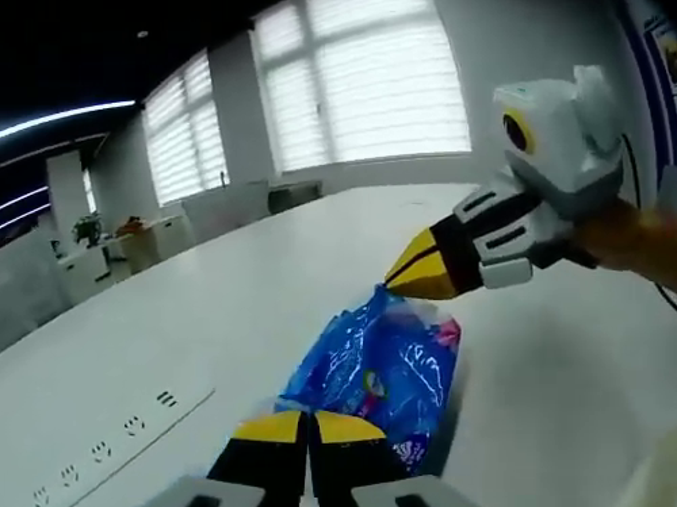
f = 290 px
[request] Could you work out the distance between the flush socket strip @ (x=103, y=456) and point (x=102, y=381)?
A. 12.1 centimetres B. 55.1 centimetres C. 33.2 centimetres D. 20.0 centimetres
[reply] A. 12.1 centimetres
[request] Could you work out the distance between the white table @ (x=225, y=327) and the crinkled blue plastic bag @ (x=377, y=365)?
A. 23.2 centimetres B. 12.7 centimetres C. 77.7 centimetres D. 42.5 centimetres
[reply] A. 23.2 centimetres
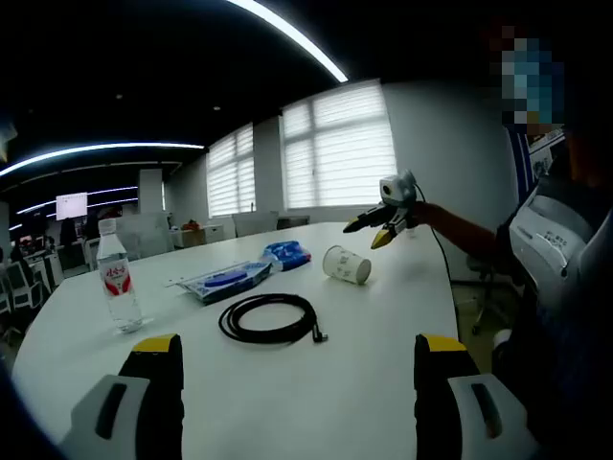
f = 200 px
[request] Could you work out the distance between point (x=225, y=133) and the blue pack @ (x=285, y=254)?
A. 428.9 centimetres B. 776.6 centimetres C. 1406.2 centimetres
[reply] A. 428.9 centimetres
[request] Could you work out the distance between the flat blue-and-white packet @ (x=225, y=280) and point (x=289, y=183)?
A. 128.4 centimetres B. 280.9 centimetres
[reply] B. 280.9 centimetres
